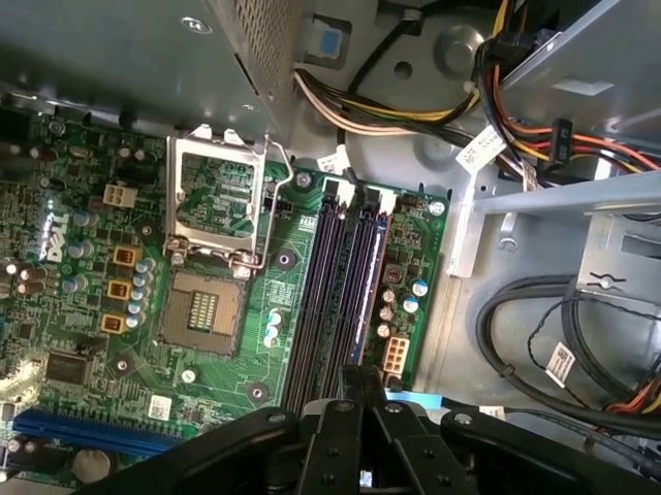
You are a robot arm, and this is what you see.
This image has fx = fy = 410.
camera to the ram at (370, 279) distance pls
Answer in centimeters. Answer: Approximately 19.3 centimeters.
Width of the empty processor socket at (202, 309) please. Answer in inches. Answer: Approximately 1.6 inches.
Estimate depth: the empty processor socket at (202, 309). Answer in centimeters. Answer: Approximately 21.9 centimeters.
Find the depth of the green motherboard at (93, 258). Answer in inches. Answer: Approximately 8.5 inches.
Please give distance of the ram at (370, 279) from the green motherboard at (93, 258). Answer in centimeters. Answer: Approximately 14.8 centimeters.
